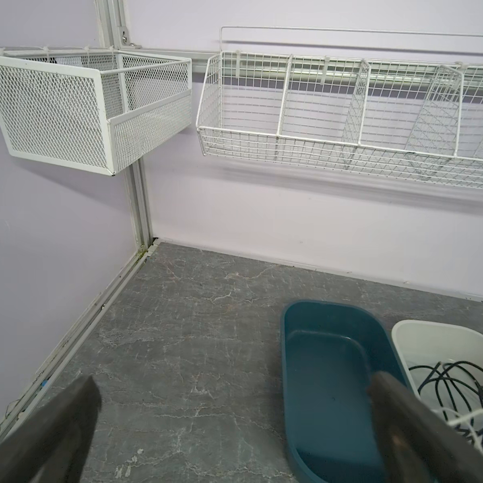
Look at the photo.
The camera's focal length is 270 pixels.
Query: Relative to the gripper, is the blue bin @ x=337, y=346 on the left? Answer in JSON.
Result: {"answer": false}
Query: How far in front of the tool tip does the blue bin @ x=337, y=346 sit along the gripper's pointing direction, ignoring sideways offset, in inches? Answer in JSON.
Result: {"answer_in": 10.8}
